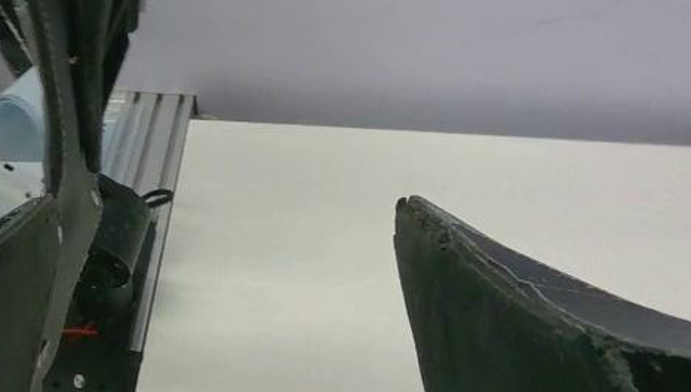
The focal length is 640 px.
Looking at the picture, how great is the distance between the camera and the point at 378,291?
2.177 ft

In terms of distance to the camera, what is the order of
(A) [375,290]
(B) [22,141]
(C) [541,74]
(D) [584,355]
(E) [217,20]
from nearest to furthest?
(D) [584,355] < (B) [22,141] < (A) [375,290] < (E) [217,20] < (C) [541,74]

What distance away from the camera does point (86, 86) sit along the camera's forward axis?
212 mm

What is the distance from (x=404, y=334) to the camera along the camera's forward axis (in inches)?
25.06

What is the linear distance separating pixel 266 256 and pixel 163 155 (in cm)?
18.7

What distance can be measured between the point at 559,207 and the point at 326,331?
0.311 meters

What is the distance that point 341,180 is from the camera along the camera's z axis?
753mm

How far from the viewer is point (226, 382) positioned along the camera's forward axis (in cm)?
58.0

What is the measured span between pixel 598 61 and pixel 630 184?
0.480 feet

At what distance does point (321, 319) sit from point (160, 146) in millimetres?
292

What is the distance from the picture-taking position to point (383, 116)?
2.800 ft

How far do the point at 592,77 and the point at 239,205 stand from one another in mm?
449

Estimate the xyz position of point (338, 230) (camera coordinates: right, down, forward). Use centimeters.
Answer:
(-1.0, 3.6, 70.7)

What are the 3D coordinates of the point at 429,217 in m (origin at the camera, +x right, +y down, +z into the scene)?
(0.016, 0.004, 0.132)

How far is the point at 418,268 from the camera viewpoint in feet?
0.435

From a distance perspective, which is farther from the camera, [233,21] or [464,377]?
[233,21]

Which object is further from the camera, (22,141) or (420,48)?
(420,48)

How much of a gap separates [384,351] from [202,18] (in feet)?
1.379

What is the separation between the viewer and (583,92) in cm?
83.1

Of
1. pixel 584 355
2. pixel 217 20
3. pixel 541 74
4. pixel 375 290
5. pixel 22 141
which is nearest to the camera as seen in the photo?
pixel 584 355

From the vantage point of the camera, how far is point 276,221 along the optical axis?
27.71 inches

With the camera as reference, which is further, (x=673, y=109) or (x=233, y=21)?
(x=673, y=109)

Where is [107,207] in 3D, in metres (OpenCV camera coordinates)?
(-0.198, 0.010, 0.514)
